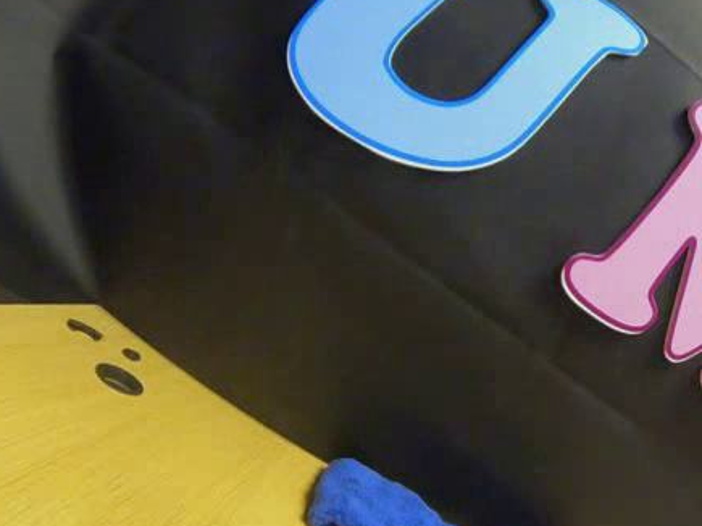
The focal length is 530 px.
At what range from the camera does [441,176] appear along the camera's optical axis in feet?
1.732

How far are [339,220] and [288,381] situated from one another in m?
0.210

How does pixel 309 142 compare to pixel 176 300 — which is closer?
pixel 309 142

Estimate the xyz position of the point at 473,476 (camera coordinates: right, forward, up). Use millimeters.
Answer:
(129, 536, -275)

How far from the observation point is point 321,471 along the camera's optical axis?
55.4 centimetres

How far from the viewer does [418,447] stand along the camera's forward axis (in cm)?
54.9

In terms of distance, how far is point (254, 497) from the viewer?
42.3 cm

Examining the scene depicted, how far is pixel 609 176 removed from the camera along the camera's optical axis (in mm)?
498

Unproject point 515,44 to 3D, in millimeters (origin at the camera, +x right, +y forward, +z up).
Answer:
(154, 507, 277)

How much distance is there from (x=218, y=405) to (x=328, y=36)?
0.479 meters

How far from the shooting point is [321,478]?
1.668ft

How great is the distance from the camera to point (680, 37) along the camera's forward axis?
0.484 meters

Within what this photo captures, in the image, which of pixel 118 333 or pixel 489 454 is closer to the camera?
pixel 489 454

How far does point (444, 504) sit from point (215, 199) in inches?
18.79

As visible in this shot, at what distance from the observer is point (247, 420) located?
59.6cm

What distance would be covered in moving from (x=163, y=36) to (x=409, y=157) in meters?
0.396

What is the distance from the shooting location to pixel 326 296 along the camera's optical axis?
563 millimetres

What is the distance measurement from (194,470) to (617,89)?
1.981 feet

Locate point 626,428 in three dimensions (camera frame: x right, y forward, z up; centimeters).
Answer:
(30.1, 49.4, -20.9)

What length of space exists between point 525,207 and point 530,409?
0.247m
